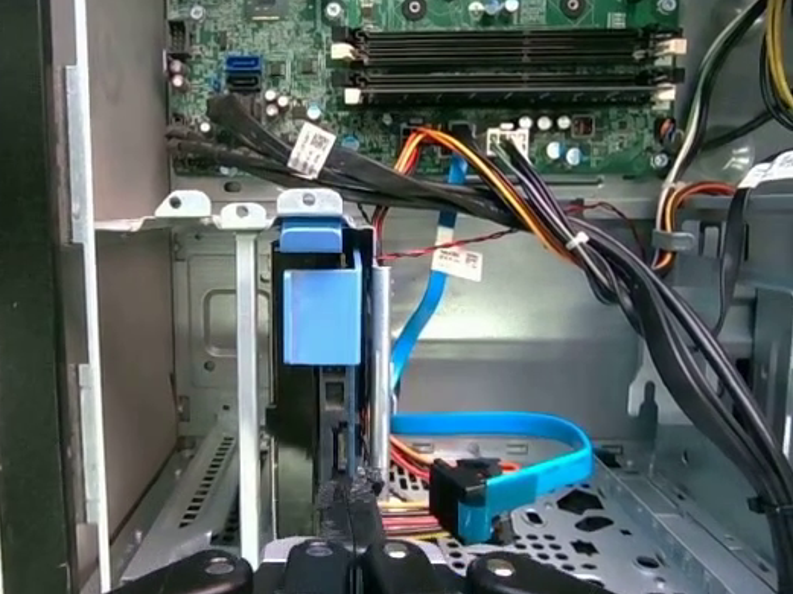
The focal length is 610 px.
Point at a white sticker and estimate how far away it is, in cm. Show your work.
Location: (314, 143)
Edges: (300, 173), (321, 128)
Size in pixels = √((321 - 300)² + (173 - 128)²) = 50 px
True size ≈ 2.0 cm
Depth = focal length × true size / size in pixels = 610 × 2.0 / 50 = 24.4 cm
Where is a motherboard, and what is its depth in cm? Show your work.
Location: (372, 20)
Edges: (169, 38), (681, 38)
Size in pixels = 681 - 169 = 512 px
True size ≈ 23.4 cm
Depth = focal length × true size / size in pixels = 610 × 23.4 / 512 = 27.9 cm
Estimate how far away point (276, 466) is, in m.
0.17
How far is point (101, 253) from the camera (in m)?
0.22
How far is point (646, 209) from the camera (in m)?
0.30
